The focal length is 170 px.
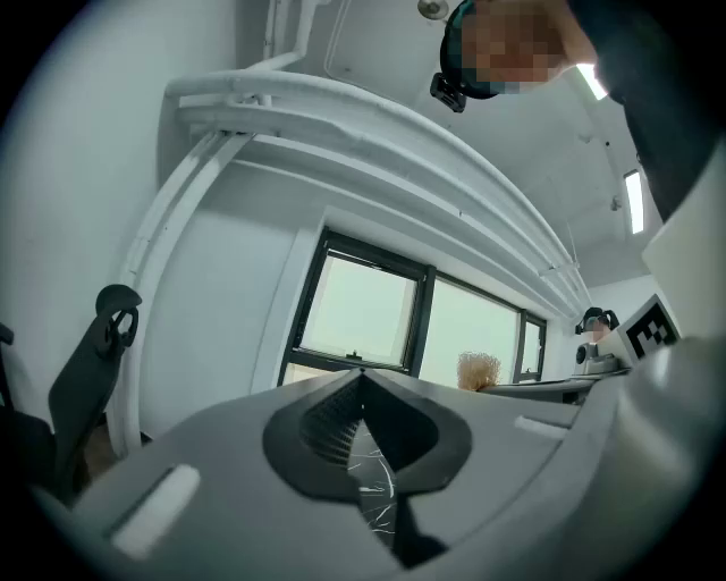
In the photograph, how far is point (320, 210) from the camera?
3.053 ft

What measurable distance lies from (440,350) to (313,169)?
173.7 cm

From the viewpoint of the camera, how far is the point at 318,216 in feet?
3.015

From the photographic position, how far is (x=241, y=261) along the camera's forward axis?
0.778m

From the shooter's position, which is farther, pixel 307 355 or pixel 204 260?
pixel 307 355

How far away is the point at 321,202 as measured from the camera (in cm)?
94.4

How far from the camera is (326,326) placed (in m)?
1.189

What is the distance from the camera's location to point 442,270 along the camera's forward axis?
1.452m

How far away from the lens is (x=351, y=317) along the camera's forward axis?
124.6 cm

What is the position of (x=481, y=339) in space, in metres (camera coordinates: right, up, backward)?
(1.294, -0.564, -1.592)

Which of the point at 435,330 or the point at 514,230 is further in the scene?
the point at 435,330

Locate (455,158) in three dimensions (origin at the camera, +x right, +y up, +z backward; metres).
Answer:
(0.509, 0.706, -0.732)

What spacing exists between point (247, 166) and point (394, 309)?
58.43 inches

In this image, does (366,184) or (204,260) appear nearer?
(204,260)

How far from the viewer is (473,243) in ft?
4.131

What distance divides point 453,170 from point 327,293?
3.684 feet

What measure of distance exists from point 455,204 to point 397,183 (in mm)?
385
